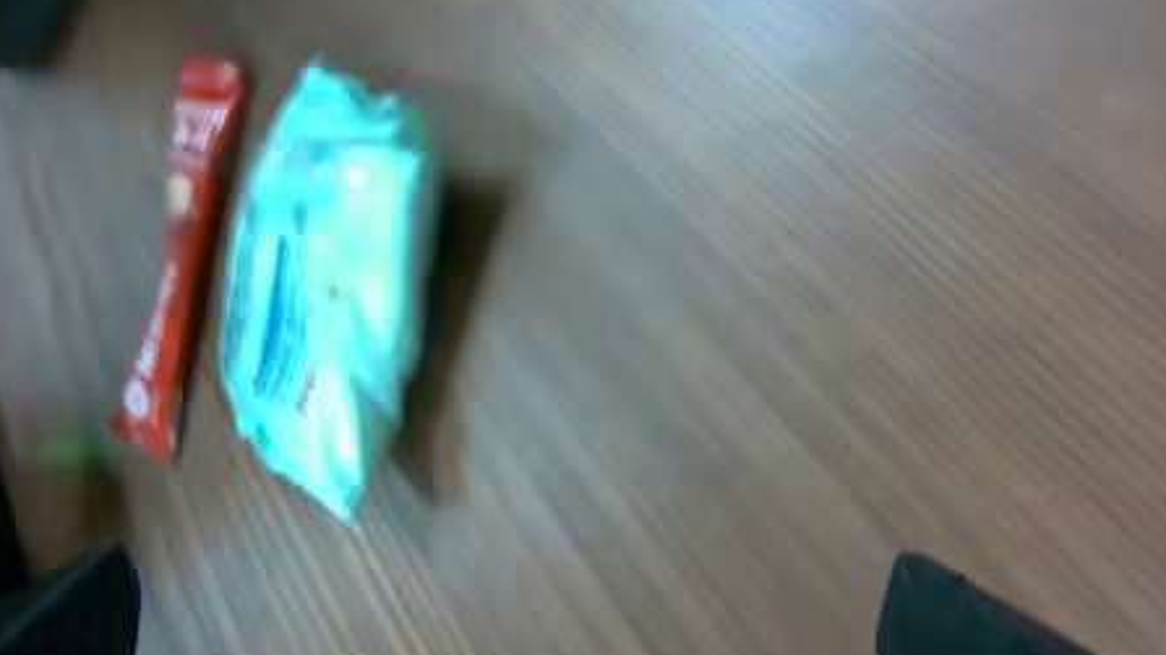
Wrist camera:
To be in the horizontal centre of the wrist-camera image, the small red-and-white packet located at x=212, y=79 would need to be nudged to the right.
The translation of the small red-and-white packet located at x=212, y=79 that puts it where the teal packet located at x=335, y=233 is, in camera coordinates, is 2.5 inches to the right, 2.5 inches down and 3.0 inches back.
